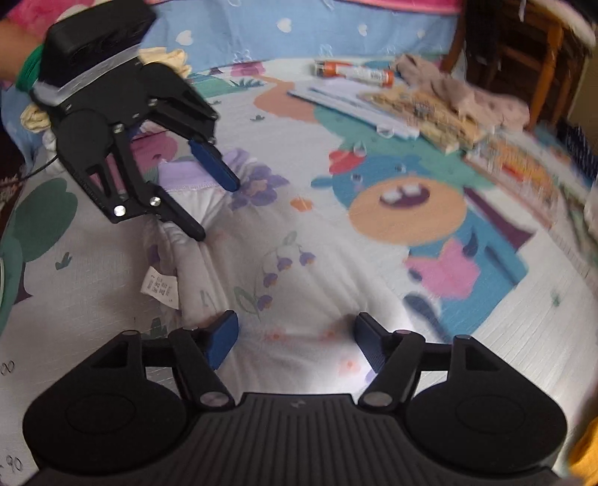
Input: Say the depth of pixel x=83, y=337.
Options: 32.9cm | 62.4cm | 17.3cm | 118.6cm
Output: 17.3cm
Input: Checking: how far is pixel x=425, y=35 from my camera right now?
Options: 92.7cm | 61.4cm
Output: 61.4cm
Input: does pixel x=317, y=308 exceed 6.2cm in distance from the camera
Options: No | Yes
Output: Yes
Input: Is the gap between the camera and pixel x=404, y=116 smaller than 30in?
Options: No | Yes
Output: Yes
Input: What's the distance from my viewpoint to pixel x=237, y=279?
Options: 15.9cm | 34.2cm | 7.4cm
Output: 15.9cm
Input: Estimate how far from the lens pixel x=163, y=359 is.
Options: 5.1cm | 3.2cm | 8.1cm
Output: 8.1cm
